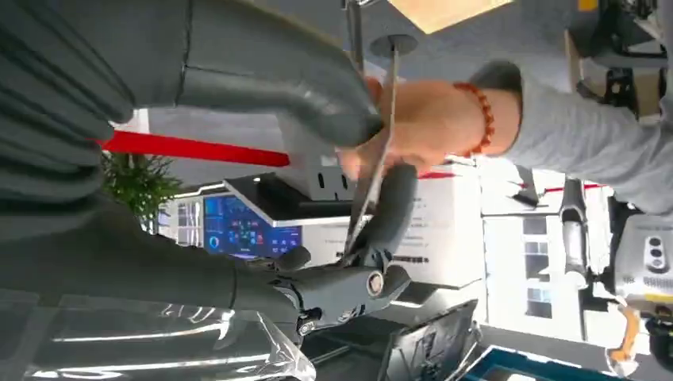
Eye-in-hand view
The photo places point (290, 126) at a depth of one hundred eleven centimetres.
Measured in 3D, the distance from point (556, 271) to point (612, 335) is one hundred four centimetres.
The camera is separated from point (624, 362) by one hundred forty-one centimetres.
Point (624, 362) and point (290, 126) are one hundred sixty-six centimetres apart.
